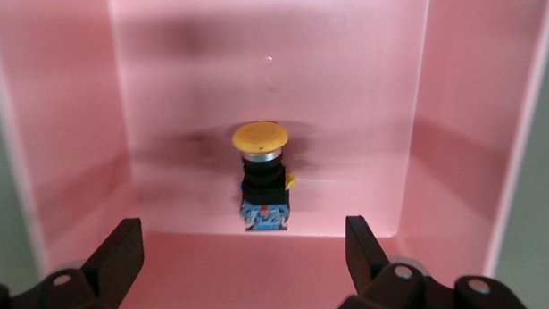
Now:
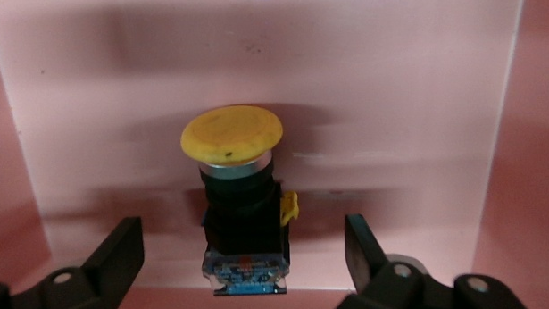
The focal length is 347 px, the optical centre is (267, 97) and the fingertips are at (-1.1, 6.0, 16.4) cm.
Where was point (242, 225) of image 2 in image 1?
[265, 188]
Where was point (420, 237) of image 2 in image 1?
[368, 201]
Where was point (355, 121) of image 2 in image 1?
[330, 131]
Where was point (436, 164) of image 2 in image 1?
[376, 155]
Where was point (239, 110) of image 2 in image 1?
[265, 124]
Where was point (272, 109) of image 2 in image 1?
[282, 124]
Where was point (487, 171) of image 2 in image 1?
[407, 155]
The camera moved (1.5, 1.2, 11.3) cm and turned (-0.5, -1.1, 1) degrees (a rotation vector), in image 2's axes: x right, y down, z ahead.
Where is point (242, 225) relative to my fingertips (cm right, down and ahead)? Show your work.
Same point in image 1: (265, 188)
Lens distortion: small
With the camera's turn undone = (265, 188) rotated by (0.5, 1.1, -1) degrees = (273, 185)
Disparity in y = 185 - 225 = -40 px
Pixels from centre = 185 - 97 = 88 px
Depth = (focal length * move down - pixels from centre * move ahead) / disparity = (347 * 1.2 - 88 * 11.3) / (-40) = (416.4 - 994.4) / (-40) = -578 / (-40) = 14.4 cm
Right of the camera = (x - centre x) * depth / focal length = (242 - 267) * 14.4 / 347 = -1.0 cm
Down from the camera = (y - centre y) * depth / focal length = (225 - 97) * 14.4 / 347 = 5.3 cm
From the fingertips = (right, down, depth) - fingertips = (-1.0, 5.3, 14.4) - (-1.1, 6.0, 16.4) = (0.1, -0.7, -2.0) cm
If I closed now, would that point be between the fingertips? yes
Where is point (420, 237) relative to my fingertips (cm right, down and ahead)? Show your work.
Same point in image 1: (368, 201)
Lens distortion: small
With the camera's turn undone = (368, 201) rotated by (0.5, 1.1, -1) degrees = (377, 196)
Disparity in x = 377 - 420 = -43 px
Pixels from centre = 377 - 267 = 110 px
Depth = (focal length * move right - pixels from centre * move ahead) / disparity = (347 * 1.5 - 110 * 11.3) / (-43) = (520.5 - 1243) / (-43) = -722.5 / (-43) = 16.8 cm
Right of the camera: about 7.5 cm
Down from the camera: about 6.8 cm
From the fingertips = (right, down, depth) - fingertips = (7.5, 6.8, 16.8) - (-1.1, 6.0, 16.4) = (8.6, 0.8, 0.4) cm
If I closed now, would that point be between the fingertips? no
